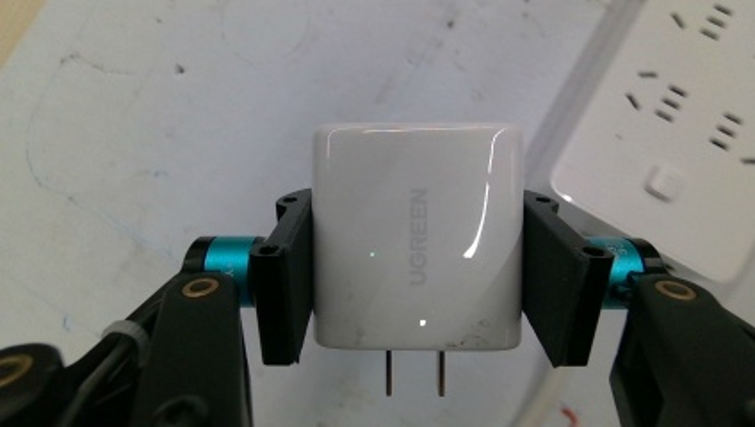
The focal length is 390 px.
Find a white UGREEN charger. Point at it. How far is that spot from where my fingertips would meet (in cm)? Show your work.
Where the fingertips would meet: pixel (412, 235), depth ≈ 11.2 cm
White UGREEN charger: pixel (417, 189), depth ≈ 9.2 cm
Forward = object depth - fingertip depth = 9.2 - 11.2 = -2.0 cm
Right of the fingertips ≈ -0.1 cm
Down from the fingertips ≈ -1.2 cm
Straight-line distance = √(forward² + right² + down²) = √((-2.0)² + (-0.1)² + (-1.2)²) = 2.3 cm
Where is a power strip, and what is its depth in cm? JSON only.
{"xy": [643, 141], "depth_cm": 16.5}
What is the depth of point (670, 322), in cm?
6.3
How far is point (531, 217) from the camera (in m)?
0.09
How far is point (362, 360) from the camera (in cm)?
18.8
